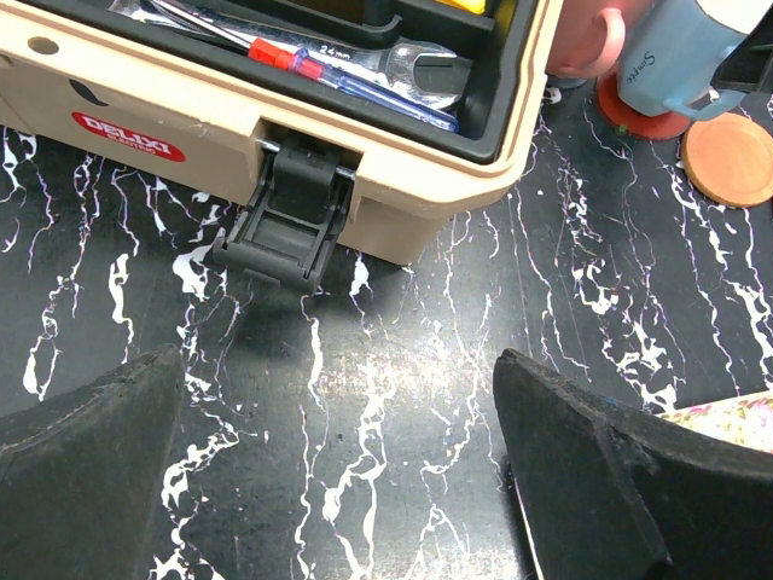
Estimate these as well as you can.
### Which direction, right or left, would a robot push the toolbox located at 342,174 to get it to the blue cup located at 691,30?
right

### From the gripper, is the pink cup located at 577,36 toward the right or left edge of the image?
right

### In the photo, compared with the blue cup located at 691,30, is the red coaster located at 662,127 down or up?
down

